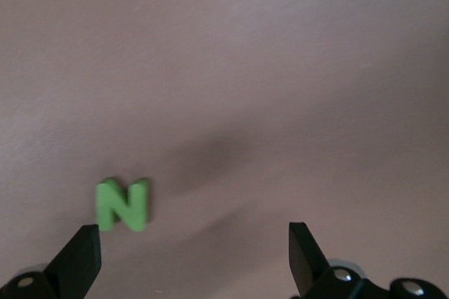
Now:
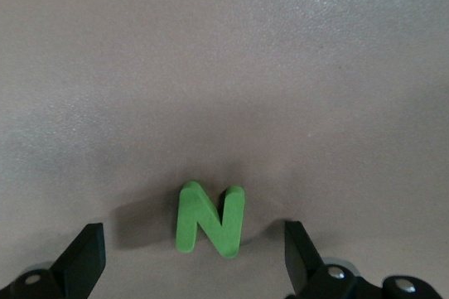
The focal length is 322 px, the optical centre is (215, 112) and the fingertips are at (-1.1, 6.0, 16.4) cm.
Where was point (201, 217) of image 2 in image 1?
[113, 204]
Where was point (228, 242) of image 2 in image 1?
[137, 220]
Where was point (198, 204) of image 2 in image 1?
[110, 195]
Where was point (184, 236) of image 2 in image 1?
[102, 219]
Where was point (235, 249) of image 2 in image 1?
[142, 225]
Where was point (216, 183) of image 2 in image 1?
[125, 178]
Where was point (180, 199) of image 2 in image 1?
[96, 192]
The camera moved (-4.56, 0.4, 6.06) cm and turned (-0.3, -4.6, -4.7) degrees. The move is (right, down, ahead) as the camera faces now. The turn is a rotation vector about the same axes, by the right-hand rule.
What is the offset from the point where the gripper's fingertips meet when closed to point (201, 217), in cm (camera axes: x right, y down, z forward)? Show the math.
Match in image 1: (113, 204)
Lens distortion: small
Corrected for the turn = (113, 204) rotated by (0.3, 4.6, 4.7) degrees = (134, 193)
Shift in x = 134 − 201 = -67 px
Pixels from centre = 134 − 215 = -81 px
Depth = (focal length × move right − pixels from centre × move ahead) ÷ shift = (322 × (-4.56) − (-81) × 6.06) ÷ (-67) = (-1468.32 − (-490.86)) ÷ (-67) = -977.46 ÷ (-67) = 14.6 cm
Right of the camera = (x − centre x) × depth ÷ focal length = (201 − 215) × 14.6 ÷ 322 = -0.6 cm
Down from the camera = (y − centre y) × depth ÷ focal length = (217 − 112) × 14.6 ÷ 322 = 4.8 cm
Offset = (right, down, depth) − fingertips = (-0.6, 4.8, 14.6) − (-1.1, 6.0, 16.4) = (0.5, -1.2, -1.8) cm
Between the fingers? maybe
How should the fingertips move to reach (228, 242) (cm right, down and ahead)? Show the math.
Match in image 1: (137, 220)
Lens distortion: small
Corrected for the turn = (137, 220) rotated by (0.3, 4.6, 4.7) degrees = (156, 211)
Shift in x = 156 − 228 = -72 px
Pixels from centre = 156 − 215 = -59 px
Depth = (focal length × move right − pixels from centre × move ahead) ÷ shift = (322 × (-4.56) − (-59) × 6.06) ÷ (-72) = (-1468.32 − (-357.54)) ÷ (-72) = -1110.78 ÷ (-72) = 15.4 cm
Right of the camera = (x − centre x) × depth ÷ focal length = (228 − 215) × 15.4 ÷ 322 = 0.6 cm
Down from the camera = (y − centre y) × depth ÷ focal length = (242 − 112) × 15.4 ÷ 322 = 6.2 cm
Offset = (right, down, depth) − fingertips = (0.6, 6.2, 15.4) − (-1.1, 6.0, 16.4) = (1.7, 0.2, -1.0) cm
Between the fingers? yes
